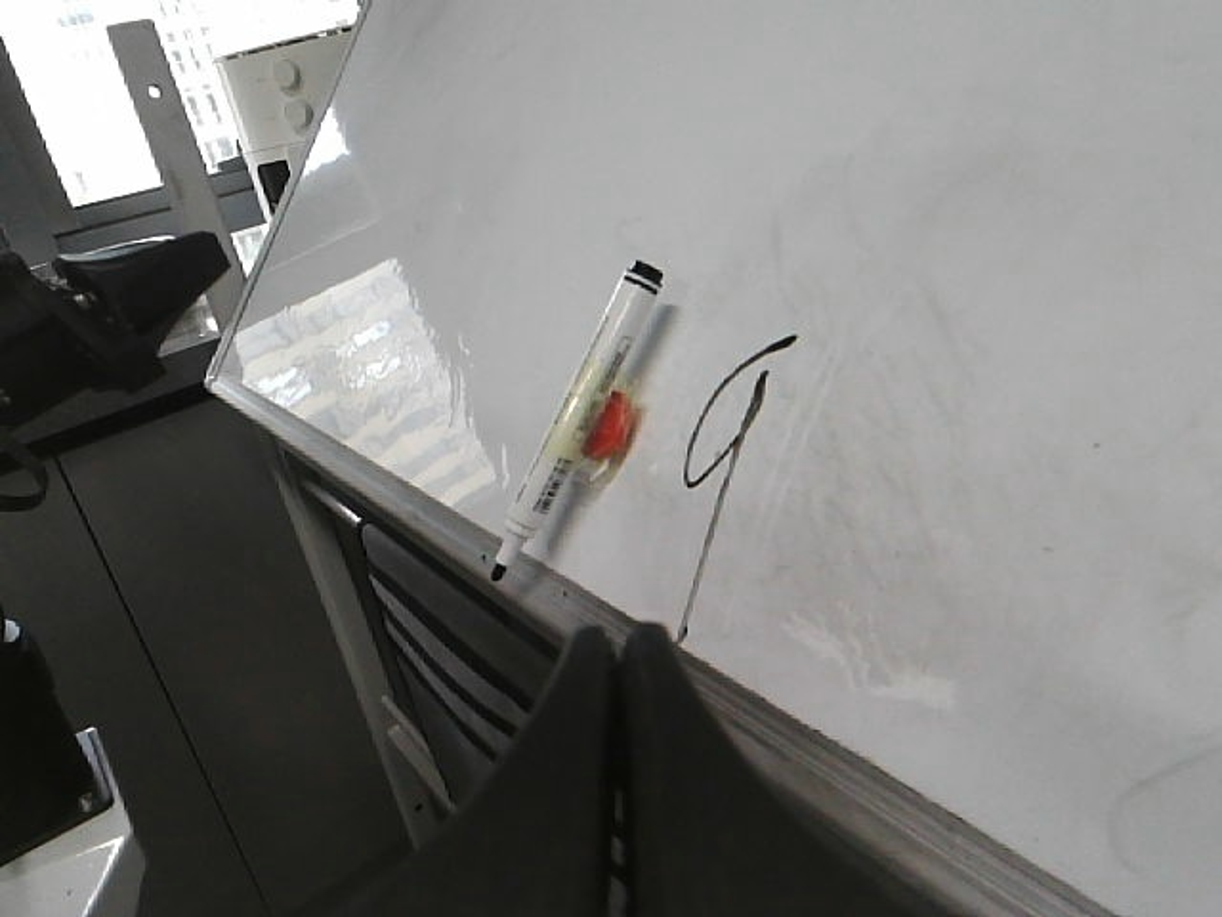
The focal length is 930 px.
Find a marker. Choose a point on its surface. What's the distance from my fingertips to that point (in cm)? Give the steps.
Where the fingertips would meet: pixel (623, 692), depth: about 11.7 cm
Marker: pixel (558, 459), depth: about 36.2 cm
Forward = object depth - fingertip depth = 36.2 - 11.7 = 24.5 cm
Right of the fingertips: about -2.4 cm
Down from the fingertips: about -2.4 cm
Distance = sqrt(forward^2 + right^2 + down^2) = sqrt(24.5^2 + (-2.4)^2 + (-2.4)^2) = 24.7 cm
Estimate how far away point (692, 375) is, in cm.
35.1
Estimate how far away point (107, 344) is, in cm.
41.7
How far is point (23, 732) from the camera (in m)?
0.431
